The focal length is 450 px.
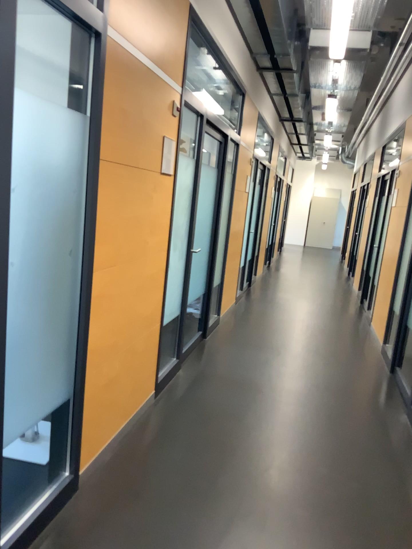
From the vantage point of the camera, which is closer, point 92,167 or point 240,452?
point 92,167

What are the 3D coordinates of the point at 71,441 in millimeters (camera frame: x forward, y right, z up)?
(2137, -641, -796)

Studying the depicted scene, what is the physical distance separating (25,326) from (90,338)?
52 cm

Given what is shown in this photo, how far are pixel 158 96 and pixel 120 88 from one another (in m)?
0.50

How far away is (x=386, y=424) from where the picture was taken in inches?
127

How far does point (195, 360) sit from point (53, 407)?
2.20 meters

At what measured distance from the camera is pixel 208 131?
158 inches

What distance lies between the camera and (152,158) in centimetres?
257

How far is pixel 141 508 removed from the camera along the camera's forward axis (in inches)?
83.3

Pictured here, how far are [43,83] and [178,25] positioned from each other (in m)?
1.46

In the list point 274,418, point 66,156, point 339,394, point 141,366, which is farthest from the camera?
point 339,394

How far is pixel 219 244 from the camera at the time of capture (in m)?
4.72

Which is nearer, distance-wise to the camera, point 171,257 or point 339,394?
point 171,257

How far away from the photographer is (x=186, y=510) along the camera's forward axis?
7.00ft

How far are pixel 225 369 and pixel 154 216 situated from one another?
173 centimetres

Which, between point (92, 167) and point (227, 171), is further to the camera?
point (227, 171)

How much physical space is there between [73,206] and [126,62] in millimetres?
747

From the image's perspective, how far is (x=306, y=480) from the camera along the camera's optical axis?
2.46m

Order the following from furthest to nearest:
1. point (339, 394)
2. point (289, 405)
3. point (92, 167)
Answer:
point (339, 394) > point (289, 405) > point (92, 167)

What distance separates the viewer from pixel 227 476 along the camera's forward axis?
95.4 inches

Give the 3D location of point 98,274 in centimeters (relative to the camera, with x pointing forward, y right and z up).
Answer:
(213, -51, -1)

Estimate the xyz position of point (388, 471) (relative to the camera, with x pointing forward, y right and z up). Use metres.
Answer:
(2.64, 1.06, -1.16)

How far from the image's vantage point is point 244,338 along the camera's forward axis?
4754 millimetres
